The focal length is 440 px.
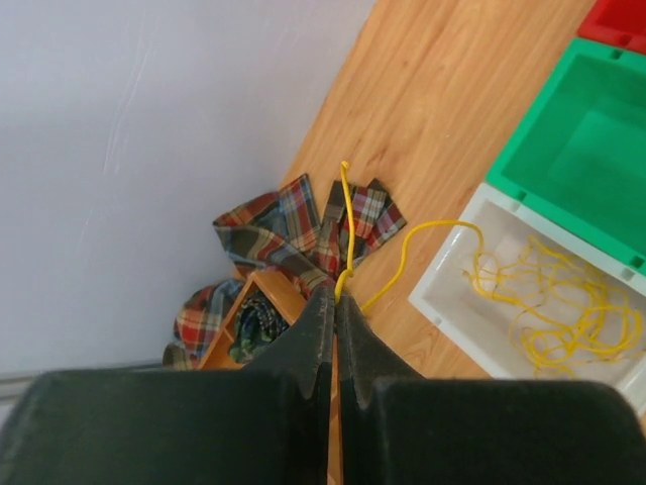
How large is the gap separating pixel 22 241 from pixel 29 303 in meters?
0.092

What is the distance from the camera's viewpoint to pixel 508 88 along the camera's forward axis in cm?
42.1

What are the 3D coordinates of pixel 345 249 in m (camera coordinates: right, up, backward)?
(0.028, -0.008, -0.530)

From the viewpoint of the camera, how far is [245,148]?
0.577m

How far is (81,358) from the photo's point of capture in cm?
62.8

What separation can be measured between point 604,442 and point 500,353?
346 mm

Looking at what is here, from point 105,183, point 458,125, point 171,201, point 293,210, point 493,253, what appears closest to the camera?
point 493,253

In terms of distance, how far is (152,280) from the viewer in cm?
62.0

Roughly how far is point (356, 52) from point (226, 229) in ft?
0.971

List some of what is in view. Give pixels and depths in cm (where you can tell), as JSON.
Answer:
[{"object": "organizer", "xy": [279, 290], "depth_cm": 52.0}, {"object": "yellow cable", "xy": [348, 212]}]

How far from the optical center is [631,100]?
1.088 ft

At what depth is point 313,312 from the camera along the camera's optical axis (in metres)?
0.121

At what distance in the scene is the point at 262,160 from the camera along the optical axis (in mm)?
603

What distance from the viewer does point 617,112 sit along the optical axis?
13.81 inches

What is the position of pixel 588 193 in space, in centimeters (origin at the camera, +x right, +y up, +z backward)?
(22.5, 4.1, -35.8)

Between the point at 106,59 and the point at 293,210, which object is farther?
the point at 293,210

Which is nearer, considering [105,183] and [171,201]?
[105,183]

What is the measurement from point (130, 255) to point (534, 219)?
0.484 meters
